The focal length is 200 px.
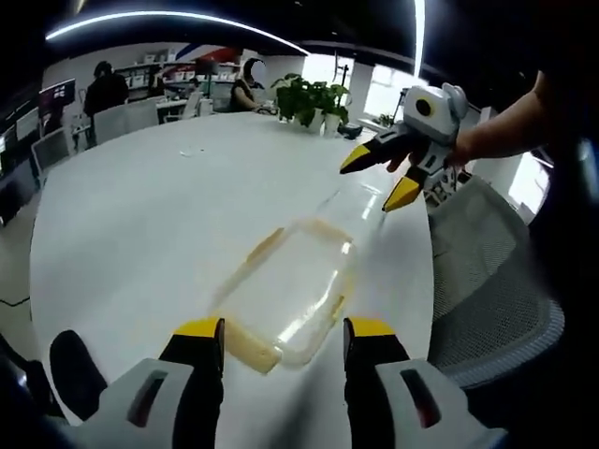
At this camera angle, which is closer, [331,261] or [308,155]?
[331,261]

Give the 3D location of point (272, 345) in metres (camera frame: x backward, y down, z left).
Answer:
(-0.149, 0.104, 0.018)

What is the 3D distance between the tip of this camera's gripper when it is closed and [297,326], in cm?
6.2

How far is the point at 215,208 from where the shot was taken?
0.289 meters

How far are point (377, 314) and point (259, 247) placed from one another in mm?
149

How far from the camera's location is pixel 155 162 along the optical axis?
0.396 meters

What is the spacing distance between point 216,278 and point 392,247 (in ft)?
0.844

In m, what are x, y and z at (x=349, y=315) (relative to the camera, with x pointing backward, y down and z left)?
(-0.184, 0.093, -0.058)

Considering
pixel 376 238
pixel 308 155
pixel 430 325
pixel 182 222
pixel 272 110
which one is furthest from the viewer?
pixel 272 110

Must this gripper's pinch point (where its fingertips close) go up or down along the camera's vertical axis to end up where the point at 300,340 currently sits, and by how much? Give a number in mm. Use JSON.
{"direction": "down", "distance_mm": 52}

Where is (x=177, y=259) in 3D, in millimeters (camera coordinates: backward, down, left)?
(-201, 39, 134)

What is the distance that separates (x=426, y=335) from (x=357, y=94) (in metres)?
6.222

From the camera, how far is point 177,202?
11.15 inches

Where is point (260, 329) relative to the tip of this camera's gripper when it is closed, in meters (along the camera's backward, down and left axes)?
(-0.035, 0.043, 0.027)

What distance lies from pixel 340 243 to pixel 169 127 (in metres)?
0.916

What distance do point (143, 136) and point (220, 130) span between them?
1.158 ft

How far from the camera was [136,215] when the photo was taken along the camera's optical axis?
0.786ft

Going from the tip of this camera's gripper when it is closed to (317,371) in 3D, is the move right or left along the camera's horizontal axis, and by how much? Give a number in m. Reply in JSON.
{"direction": "right", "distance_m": 0.024}

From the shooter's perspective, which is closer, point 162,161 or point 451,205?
point 451,205

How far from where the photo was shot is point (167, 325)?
0.456 feet

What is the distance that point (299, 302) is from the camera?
19.0 centimetres

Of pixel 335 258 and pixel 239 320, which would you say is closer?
pixel 239 320

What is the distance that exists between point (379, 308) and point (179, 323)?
0.209 metres

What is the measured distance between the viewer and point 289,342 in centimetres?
15.4

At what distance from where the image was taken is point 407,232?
1.090 ft

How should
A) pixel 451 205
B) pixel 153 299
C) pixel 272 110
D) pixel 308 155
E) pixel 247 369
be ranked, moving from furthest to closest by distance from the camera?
pixel 272 110 → pixel 308 155 → pixel 451 205 → pixel 153 299 → pixel 247 369

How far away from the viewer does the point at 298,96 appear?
73.0 cm
